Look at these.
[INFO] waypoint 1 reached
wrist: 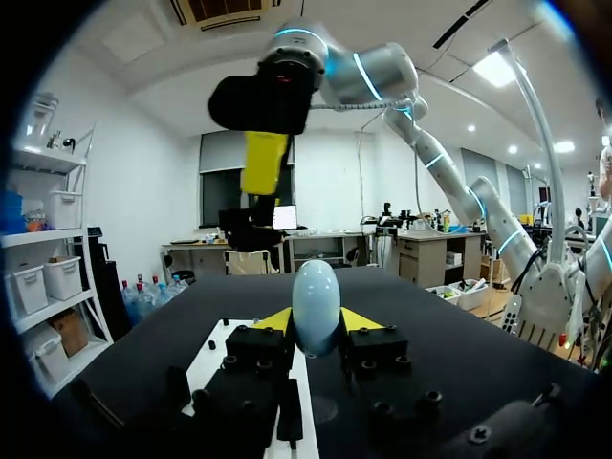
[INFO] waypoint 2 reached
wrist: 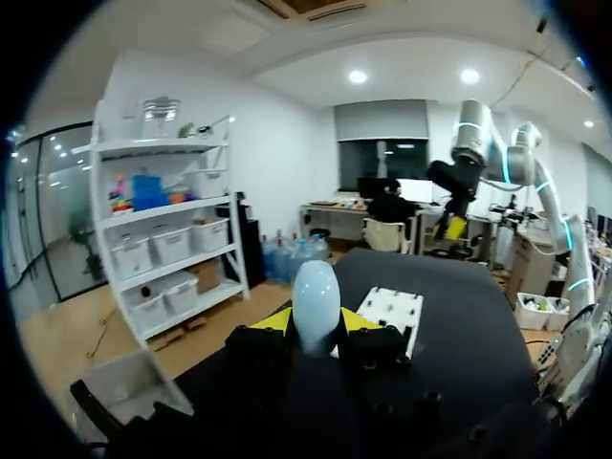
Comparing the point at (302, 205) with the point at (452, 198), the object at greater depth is the point at (302, 205).
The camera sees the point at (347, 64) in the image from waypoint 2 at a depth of 1.66 m.
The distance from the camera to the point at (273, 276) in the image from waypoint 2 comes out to 2.16 m.
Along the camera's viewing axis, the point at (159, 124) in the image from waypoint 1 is 1.86 m out.
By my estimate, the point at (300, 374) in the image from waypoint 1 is 0.20 m from the camera.
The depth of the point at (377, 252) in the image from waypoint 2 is 0.92 m.
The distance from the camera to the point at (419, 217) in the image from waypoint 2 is 2.41 m.
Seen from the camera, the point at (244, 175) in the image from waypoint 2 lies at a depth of 2.13 m.
